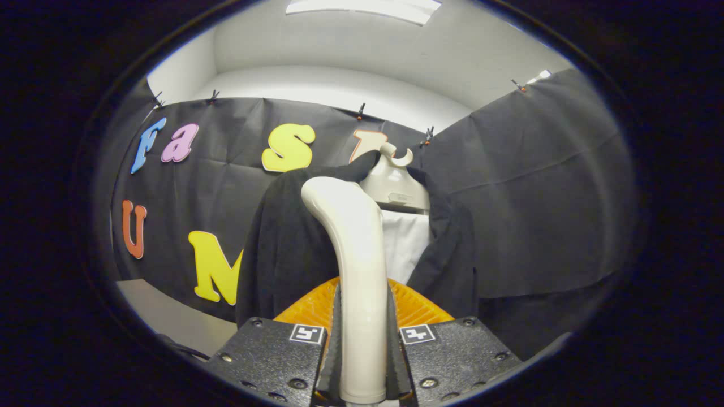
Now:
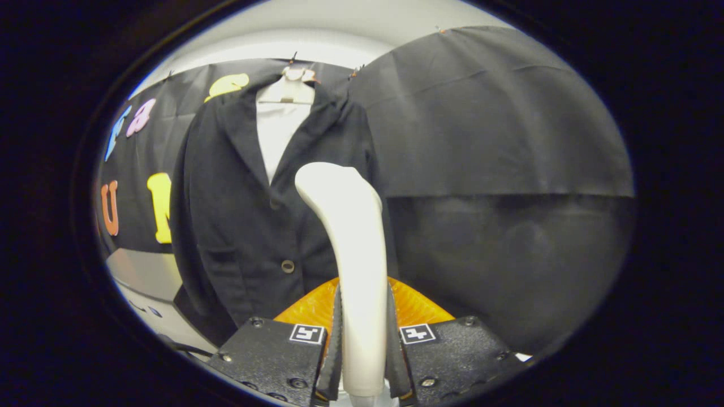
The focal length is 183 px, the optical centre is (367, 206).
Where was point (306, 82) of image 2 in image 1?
[411, 171]
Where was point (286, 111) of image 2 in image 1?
[402, 226]
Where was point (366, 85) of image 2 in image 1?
[446, 161]
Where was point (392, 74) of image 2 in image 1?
[478, 151]
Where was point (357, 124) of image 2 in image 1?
[469, 239]
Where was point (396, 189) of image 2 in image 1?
[482, 289]
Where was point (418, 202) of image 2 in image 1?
[501, 301]
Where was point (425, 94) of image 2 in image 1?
[519, 184]
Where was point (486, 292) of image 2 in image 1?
out of view
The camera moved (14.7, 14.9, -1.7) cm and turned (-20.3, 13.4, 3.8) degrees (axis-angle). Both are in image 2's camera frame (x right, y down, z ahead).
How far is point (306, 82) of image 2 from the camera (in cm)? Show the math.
Match in image 1: (411, 171)
Lens distortion: too large to triangulate
Depth by eye ≈ 32.0 cm
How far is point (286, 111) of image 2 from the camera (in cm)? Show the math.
Match in image 1: (402, 226)
Lens distortion: too large to triangulate
Depth by eye ≈ 28.4 cm
